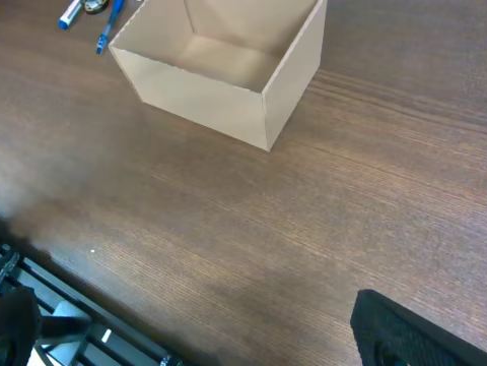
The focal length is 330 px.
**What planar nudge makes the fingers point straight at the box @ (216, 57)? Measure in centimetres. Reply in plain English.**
Just 2.4 centimetres to the right and 3.9 centimetres up.

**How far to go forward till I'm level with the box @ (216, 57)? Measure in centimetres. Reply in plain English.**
Estimated 41.2 centimetres.

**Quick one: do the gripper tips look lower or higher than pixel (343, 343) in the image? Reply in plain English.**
In the image, the gripper tips appear higher than pixel (343, 343).

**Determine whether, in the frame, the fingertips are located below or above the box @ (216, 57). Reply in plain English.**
In the frame, the fingertips are below the box @ (216, 57).

